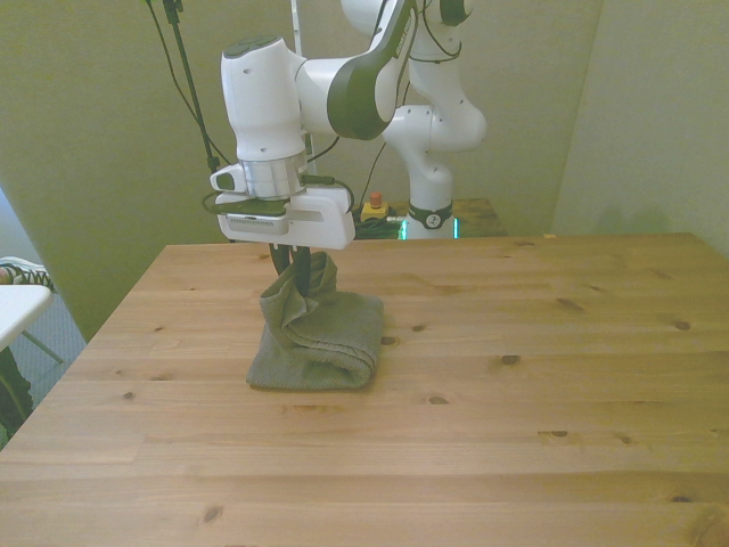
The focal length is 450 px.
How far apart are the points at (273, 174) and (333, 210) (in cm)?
8.4
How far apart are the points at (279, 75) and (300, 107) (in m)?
0.066
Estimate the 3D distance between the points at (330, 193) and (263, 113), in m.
0.123
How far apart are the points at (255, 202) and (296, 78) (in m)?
0.167
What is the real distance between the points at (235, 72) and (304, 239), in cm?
21.8
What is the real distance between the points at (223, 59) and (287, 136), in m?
0.106
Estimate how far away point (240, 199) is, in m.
0.611
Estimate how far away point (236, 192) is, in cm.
60.0
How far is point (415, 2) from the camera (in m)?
0.634
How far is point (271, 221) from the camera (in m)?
0.614
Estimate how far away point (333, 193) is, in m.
0.573
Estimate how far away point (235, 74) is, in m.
0.500
